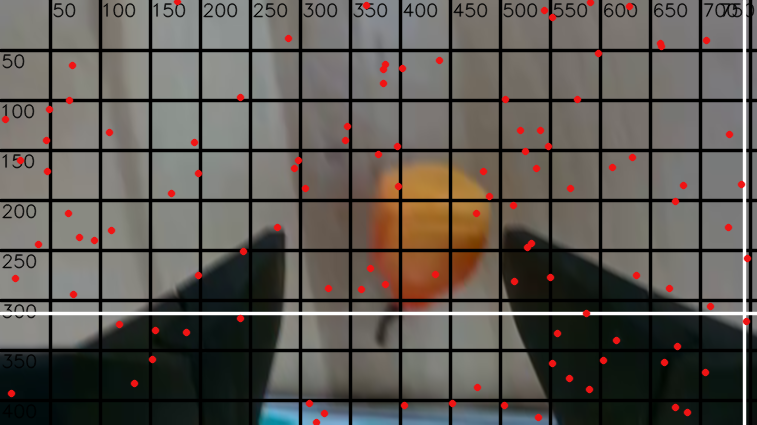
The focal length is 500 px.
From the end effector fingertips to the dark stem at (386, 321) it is 3.7cm.
